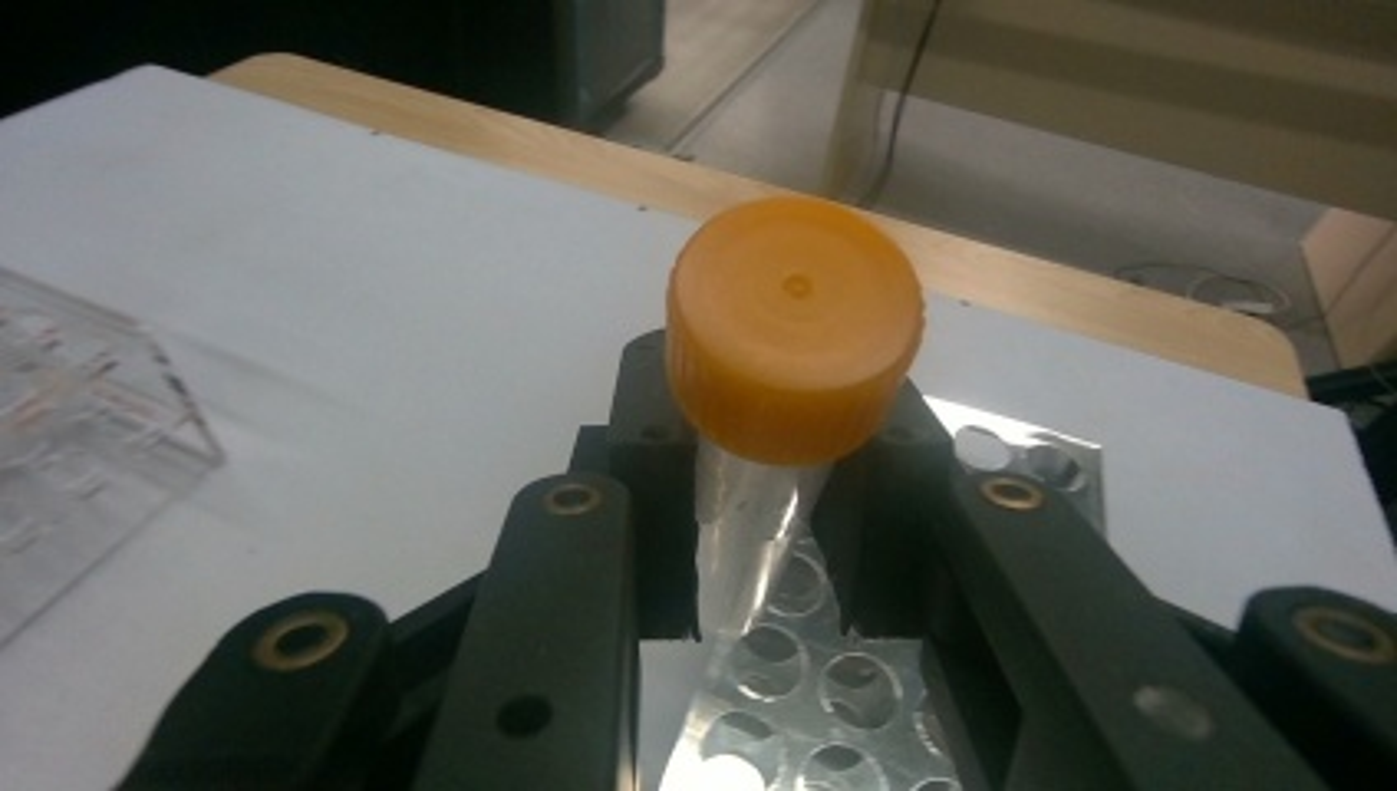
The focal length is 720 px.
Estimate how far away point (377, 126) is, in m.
0.524
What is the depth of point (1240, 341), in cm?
43.9
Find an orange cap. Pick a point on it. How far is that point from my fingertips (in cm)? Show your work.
Where the fingertips would meet: at (754, 437), depth: about 11.2 cm
Orange cap: at (792, 281), depth: about 6.4 cm
Forward = object depth - fingertip depth = 6.4 - 11.2 = -4.8 cm
Right of the fingertips: about 0.0 cm
Down from the fingertips: about -1.7 cm
Straight-line distance = sqrt(forward^2 + right^2 + down^2) = sqrt((-4.8)^2 + 0.0^2 + (-1.7)^2) = 5.1 cm
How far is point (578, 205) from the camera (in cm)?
44.3
